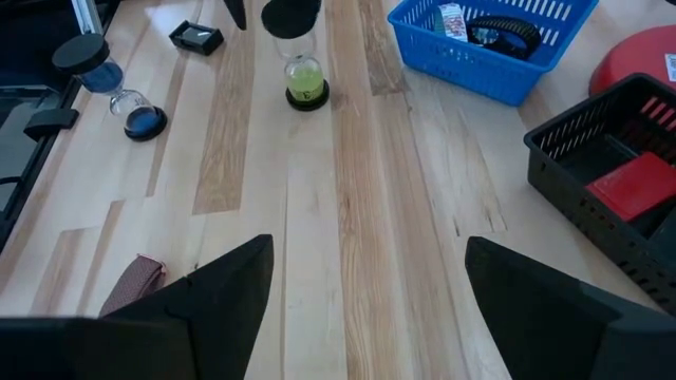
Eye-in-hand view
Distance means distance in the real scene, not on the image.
Q: Next, the distance between pixel 258,94 and pixel 364,262.
A: 227 mm
Q: Distance of pixel 88,149 from camera < 200 mm? True or false?
A: False
Q: Roughly how far is pixel 417,195 from pixel 538,71 in the actual scene?
A: 135 mm
Q: I'm checking: pixel 82,241 further than 400 mm from the camera? True or false?
A: False
Q: What distance separates pixel 417,195 from the camera?
A: 289 mm
Q: From the camera, how far is pixel 258,94?
A: 381 mm
